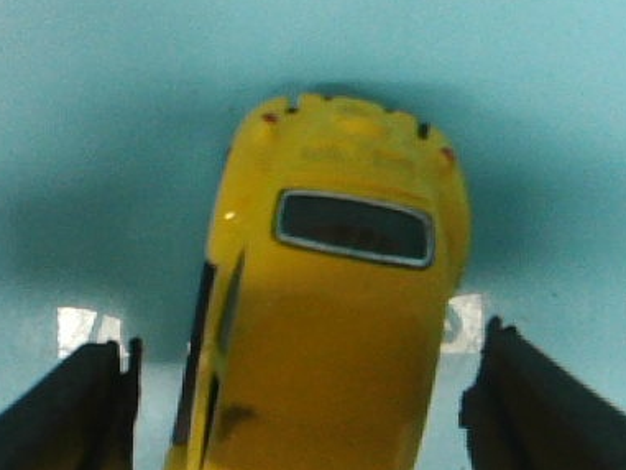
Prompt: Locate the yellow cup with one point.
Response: Not found.

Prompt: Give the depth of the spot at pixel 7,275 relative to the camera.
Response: Approximately 16 cm.

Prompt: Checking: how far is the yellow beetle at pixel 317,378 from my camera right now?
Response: Approximately 13 cm.

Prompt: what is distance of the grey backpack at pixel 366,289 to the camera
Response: Not in the image.

